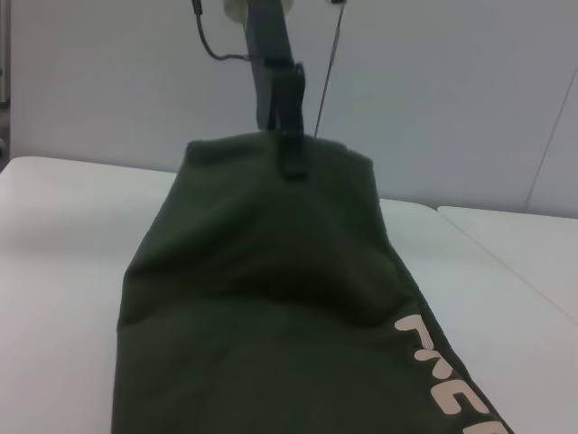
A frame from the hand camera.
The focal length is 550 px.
Prompt: Tell me how far into the scene the plain pale wall located at [433, 81] sits, measured from the camera. Use a full sentence.
Response: Looking through the camera, the plain pale wall located at [433, 81] is about 0.819 m away.

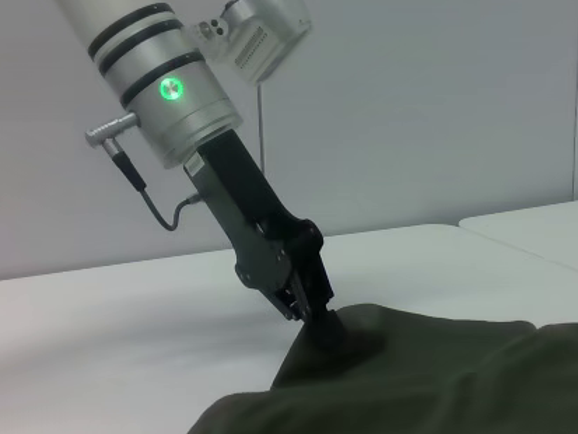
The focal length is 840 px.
Prompt: Tell me how far into the scene the point at [458, 67] sits, measured from the camera. Use a full sentence.
Response: Looking through the camera, the point at [458, 67] is about 0.914 m away.

